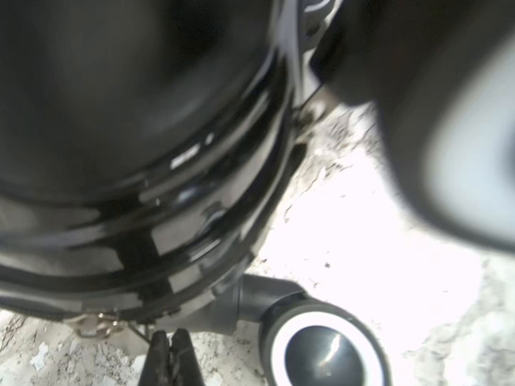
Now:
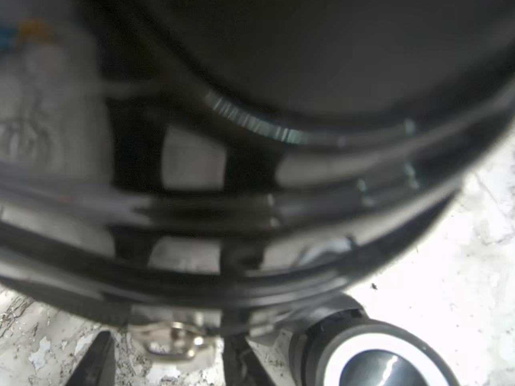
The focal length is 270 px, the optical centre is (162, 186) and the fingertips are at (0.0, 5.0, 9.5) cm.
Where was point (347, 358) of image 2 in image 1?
[289, 336]
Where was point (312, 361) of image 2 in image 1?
[263, 342]
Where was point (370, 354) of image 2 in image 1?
[308, 330]
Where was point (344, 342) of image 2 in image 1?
[285, 323]
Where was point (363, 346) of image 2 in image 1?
[301, 324]
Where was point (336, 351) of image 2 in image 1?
[280, 332]
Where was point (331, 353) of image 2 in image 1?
[275, 334]
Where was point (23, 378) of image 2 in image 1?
[25, 380]
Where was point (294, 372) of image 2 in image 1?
[257, 347]
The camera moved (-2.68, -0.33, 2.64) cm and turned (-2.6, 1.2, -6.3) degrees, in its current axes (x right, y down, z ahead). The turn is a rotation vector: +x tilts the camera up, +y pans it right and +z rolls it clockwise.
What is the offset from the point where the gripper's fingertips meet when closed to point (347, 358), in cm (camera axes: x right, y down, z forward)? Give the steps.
In image 1: (289, 336)
Lens distortion: small
Without the rotation = (289, 336) rotated by (2.6, -1.2, 6.3) degrees = (263, 331)
Parallax in x = 263 − 347 = -84 px
Pixels from centre = 263 − 162 = 101 px
Depth = (focal length × move right − pixels from centre × move ahead) / parallax = (270 × (-2.68) − 101 × 2.64) / (-84) = (-723.6 − 266.64) / (-84) = -990.24 / (-84) = 11.8 cm
Right of the camera ≈ 8.1 cm
Down from the camera ≈ 7.1 cm
From the fingertips = (right, down, depth) − fingertips = (8.1, 7.1, 11.8) − (0.0, 5.0, 9.5) = (8.1, 2.1, 2.3) cm
Is that point where the fingertips would close? no
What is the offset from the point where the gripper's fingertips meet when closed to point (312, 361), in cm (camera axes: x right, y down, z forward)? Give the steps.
In image 1: (263, 342)
Lens distortion: small
Without the rotation = (263, 342) rotated by (2.6, -1.2, 6.3) degrees = (238, 334)
Parallax in x = 238 − 312 = -74 px
Pixels from centre = 238 − 162 = 76 px
Depth = (focal length × move right − pixels from centre × move ahead) / parallax = (270 × (-2.68) − 76 × 2.64) / (-74) = (-723.6 − 200.64) / (-74) = -924.24 / (-74) = 12.5 cm
Right of the camera ≈ 7.0 cm
Down from the camera ≈ 7.6 cm
From the fingertips = (right, down, depth) − fingertips = (7.0, 7.6, 12.5) − (0.0, 5.0, 9.5) = (7.0, 2.6, 3.0) cm
Is that point where the fingertips would close? no
